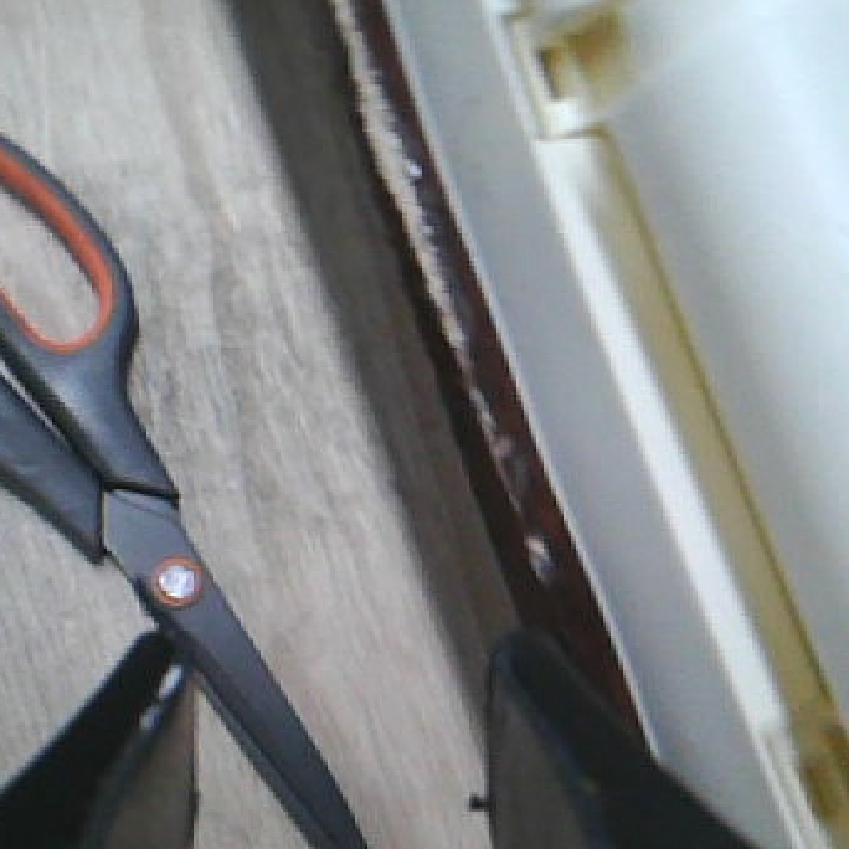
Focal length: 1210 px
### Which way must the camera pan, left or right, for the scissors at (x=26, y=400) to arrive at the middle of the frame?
Left.

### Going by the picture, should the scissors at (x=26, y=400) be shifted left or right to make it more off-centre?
Left.

